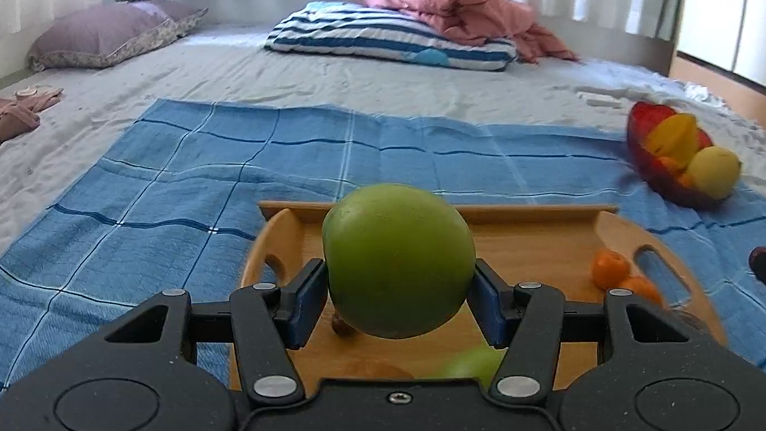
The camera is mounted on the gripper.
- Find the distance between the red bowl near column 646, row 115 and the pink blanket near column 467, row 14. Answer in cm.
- 64.1cm
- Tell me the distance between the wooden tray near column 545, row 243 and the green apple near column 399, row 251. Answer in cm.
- 29.6cm
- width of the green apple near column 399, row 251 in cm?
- 4.7cm
